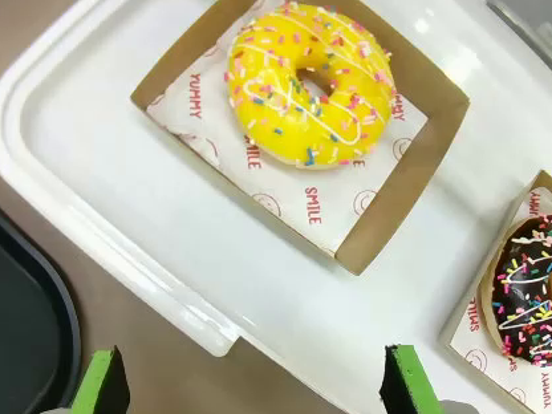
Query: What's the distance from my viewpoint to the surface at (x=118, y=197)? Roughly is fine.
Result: 24 cm
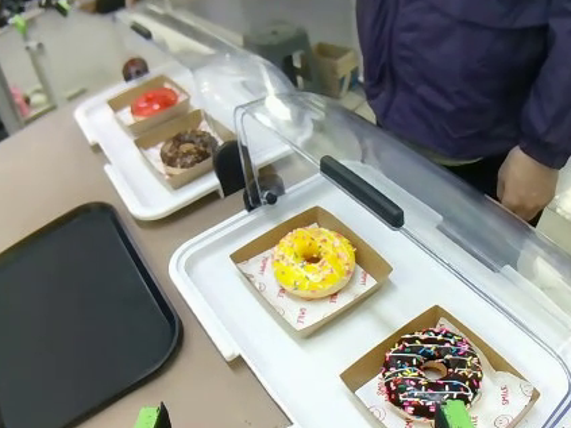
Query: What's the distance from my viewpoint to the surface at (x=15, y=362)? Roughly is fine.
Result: 53 cm
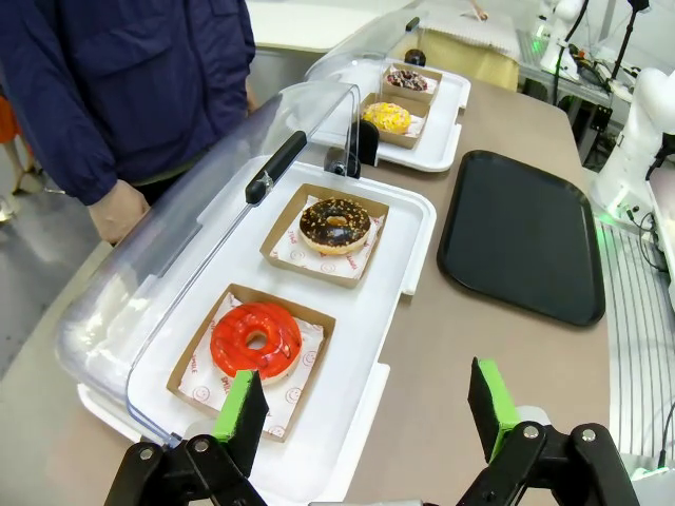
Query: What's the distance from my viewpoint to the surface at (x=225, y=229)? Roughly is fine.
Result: 27 cm
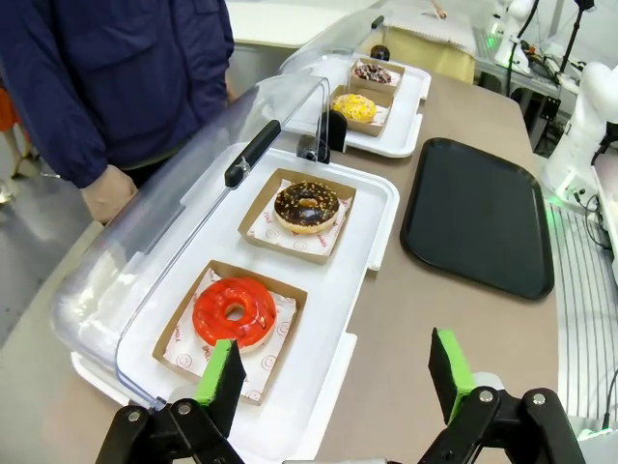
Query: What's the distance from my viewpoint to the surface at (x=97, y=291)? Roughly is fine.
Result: 23 cm
